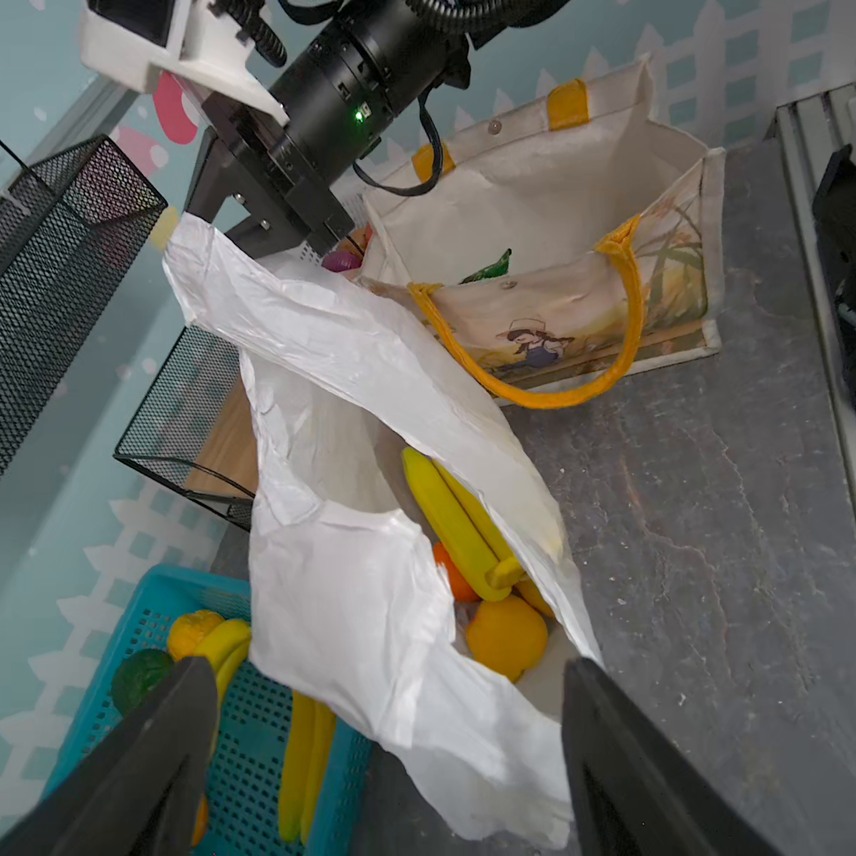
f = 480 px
What left/right and up/down correction puts the banana at (302, 753) dead ahead of the jaws in inches?
2.9 inches to the left, then 15.1 inches down
How far must the fingertips go to be at the wrinkled yellow-orange round fruit at (506, 634) in inches?
approximately 13.7 inches
if the hand moves 17 inches straight ahead, does it still fall short of the banana at (302, 753)
no
